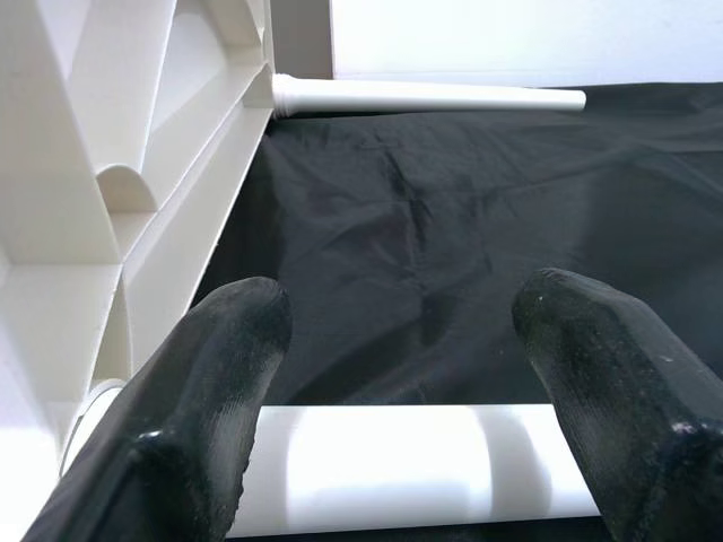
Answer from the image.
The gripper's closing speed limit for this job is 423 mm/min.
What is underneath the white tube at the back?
Black sheeting is underneath it.
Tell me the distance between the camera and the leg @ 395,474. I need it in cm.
Relative to the camera, the leg @ 395,474 sits at a depth of 12.3cm.
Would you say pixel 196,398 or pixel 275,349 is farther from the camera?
Seen from the camera, of pixel 196,398 and pixel 275,349 the further one is pixel 275,349.
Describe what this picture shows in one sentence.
Two black gripper fingers reach over a white tube, with a ribbed white plastic panel on the left, another white tube further back and wrinkled black sheeting below.
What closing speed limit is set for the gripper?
The closing speed limit is 423 mm/min.
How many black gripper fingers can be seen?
Two fingers.
